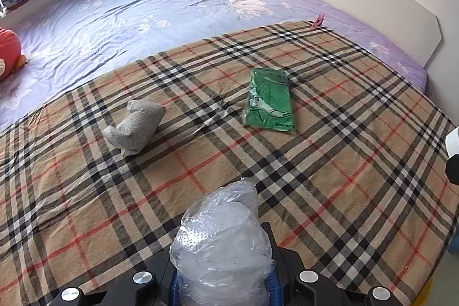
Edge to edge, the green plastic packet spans 41 mm.
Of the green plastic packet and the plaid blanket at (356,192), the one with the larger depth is the green plastic packet.
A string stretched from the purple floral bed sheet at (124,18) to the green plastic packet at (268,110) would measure 1019 mm.
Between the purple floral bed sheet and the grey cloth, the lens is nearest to the grey cloth.
